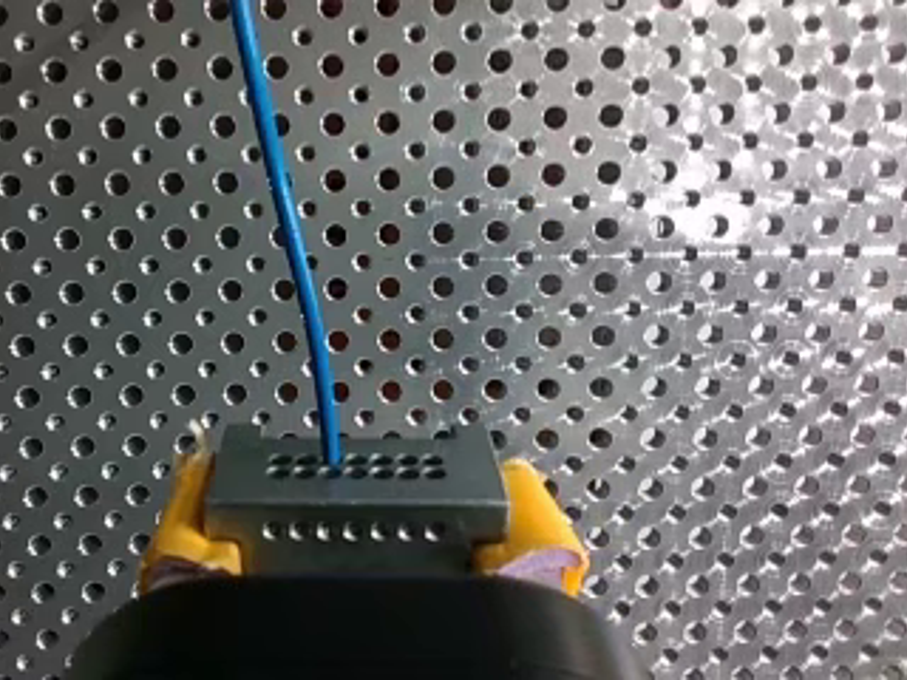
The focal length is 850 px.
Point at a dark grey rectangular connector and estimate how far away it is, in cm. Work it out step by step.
Position in the image: (392, 514)
Edges: (208, 499), (505, 503)
Span in pixels = sqrt((505 - 208)**2 + (503 - 499)**2) = 297 px
True span ~ 4.0 cm
Distance from the camera = focal length * true span / span in pixels = 850 * 4.0 / 297 = 11.4 cm
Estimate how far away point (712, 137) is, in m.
0.310
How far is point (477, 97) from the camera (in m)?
0.309
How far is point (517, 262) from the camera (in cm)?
31.9
